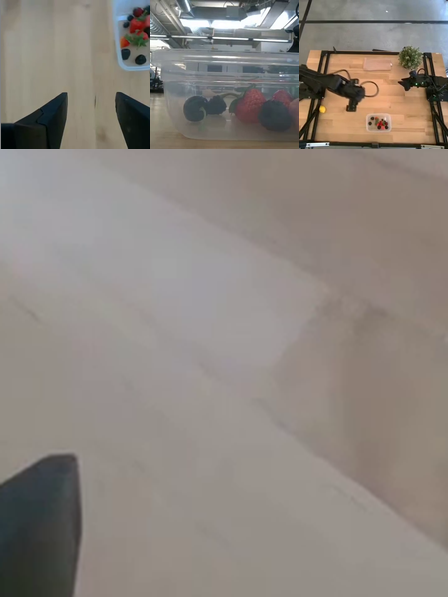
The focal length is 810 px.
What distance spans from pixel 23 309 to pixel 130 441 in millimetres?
114

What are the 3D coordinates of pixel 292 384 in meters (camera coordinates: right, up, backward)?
(0.022, -0.004, -0.259)

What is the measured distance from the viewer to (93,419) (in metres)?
0.309

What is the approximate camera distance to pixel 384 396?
0.237m

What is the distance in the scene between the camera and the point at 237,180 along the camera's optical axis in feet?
1.059

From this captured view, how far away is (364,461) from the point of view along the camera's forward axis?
0.231m

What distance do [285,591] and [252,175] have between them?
0.547 feet

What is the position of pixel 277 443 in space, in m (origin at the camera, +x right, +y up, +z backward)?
(0.017, -0.022, -0.252)

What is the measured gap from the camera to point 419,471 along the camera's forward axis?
22.0 centimetres

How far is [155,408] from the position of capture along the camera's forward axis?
0.291 metres

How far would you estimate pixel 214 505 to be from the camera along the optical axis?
0.839 ft

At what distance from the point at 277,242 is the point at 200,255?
0.120 feet

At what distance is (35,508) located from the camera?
86 mm

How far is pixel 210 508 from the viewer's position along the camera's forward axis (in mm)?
256

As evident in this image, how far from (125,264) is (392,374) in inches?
5.72

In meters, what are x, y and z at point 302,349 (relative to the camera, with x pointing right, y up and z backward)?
(0.025, 0.008, -0.263)
